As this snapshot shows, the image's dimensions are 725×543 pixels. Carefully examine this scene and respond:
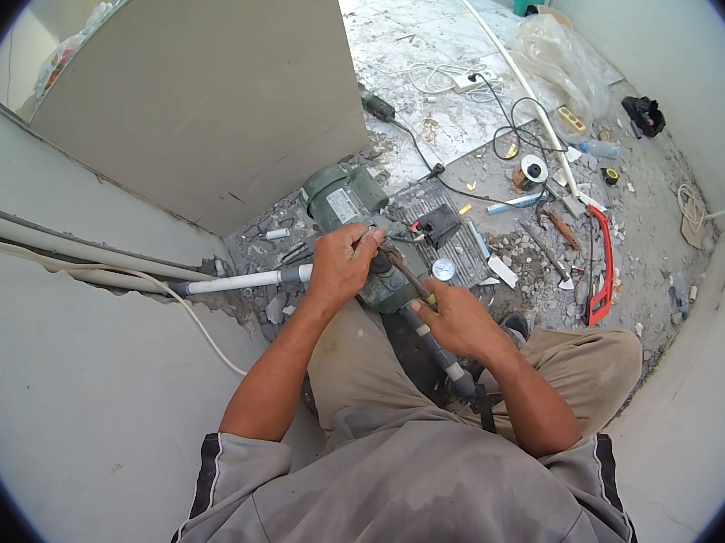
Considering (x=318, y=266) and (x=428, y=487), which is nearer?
(x=428, y=487)

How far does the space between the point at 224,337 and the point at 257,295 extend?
24.3 centimetres

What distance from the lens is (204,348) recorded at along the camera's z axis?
20.06 inches

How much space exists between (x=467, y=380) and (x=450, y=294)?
0.317 meters

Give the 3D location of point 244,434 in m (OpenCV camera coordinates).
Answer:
(-0.151, 0.210, 0.291)

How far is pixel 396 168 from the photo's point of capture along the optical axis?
2.785ft

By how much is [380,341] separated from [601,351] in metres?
0.436

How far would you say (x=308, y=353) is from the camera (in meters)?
0.339

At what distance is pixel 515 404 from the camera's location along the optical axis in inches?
11.36

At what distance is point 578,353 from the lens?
0.356 metres

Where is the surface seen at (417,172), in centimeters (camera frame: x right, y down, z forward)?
(17.3, -31.4, 84.0)

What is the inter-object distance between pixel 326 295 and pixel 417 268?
282 mm

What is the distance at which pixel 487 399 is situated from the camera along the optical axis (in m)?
0.486

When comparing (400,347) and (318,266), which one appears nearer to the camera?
(318,266)

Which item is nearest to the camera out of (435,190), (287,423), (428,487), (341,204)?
(428,487)

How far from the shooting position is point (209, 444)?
26.4 cm

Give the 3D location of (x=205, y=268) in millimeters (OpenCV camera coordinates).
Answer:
(-452, -5, 713)

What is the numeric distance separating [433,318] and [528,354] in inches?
15.63

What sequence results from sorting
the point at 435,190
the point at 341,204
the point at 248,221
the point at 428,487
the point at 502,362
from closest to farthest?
the point at 428,487, the point at 502,362, the point at 341,204, the point at 435,190, the point at 248,221

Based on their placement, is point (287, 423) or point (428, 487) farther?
point (287, 423)

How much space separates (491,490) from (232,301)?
2.681 feet

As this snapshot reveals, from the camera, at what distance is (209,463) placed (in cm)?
23.2

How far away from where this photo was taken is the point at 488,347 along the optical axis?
30.4 cm
